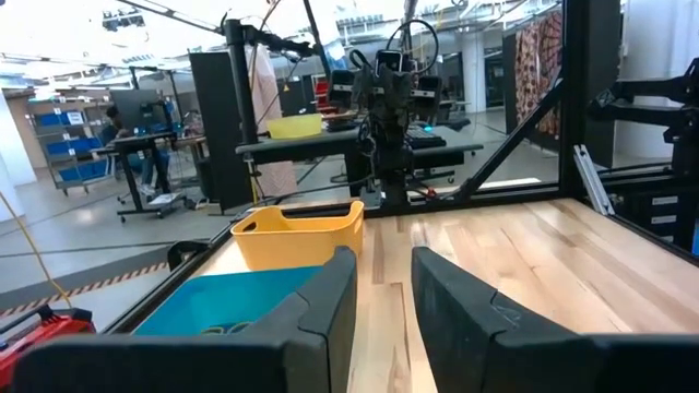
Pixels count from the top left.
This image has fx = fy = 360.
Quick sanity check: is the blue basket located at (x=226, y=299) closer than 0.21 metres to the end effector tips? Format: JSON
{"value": false}
